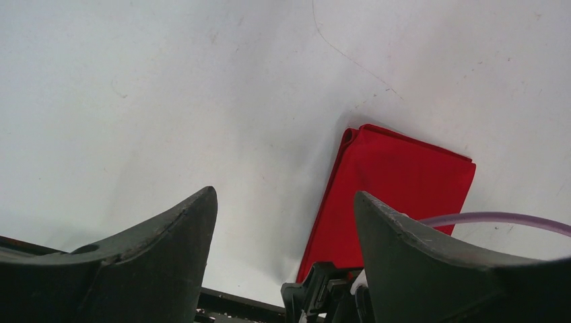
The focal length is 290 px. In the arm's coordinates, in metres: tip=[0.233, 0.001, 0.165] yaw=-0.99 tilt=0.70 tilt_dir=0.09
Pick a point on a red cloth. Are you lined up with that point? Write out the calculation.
Red cloth: pixel (413, 174)
Where the gripper would land if it went straight down: (226, 140)
Error right in the image ≈ 0.245 m
Error up in the image ≈ -0.064 m
Image right, in the arm's axes = (cos(yaw), sin(yaw)) = (cos(-0.99), sin(-0.99)) = (0.549, -0.836)
Image up, in the arm's axes = (-sin(yaw), cos(yaw)) = (0.836, 0.549)
Move = error right × image right + error up × image up = 0.245 × (0.549, -0.836) + (-0.064) × (0.836, 0.549) = (0.081, -0.240) m
Target = tip + move = (0.233, 0.001) + (0.081, -0.240) = (0.314, -0.239) m
Length of the move = √(0.081² + (-0.240)²) = 0.253 m
Lined up (within 0.02 m)? 0.253 ≥ 0.02, so no
